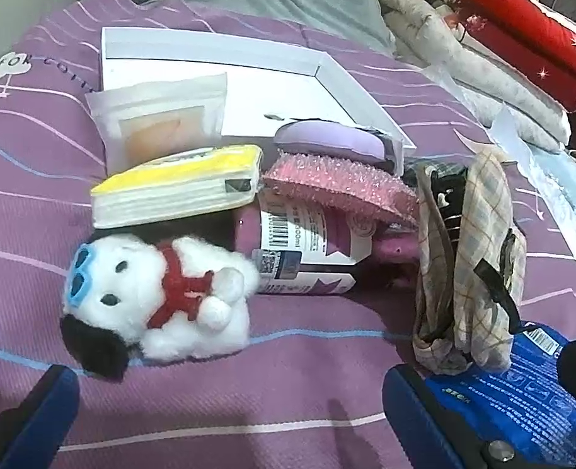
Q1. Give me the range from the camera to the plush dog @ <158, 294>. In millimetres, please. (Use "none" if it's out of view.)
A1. Close to 128 mm.

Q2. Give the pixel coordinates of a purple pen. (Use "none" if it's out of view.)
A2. none

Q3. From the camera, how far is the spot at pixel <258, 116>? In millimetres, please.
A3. Depth: 341 mm.

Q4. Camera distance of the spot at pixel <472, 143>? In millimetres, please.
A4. It's 415 mm away.

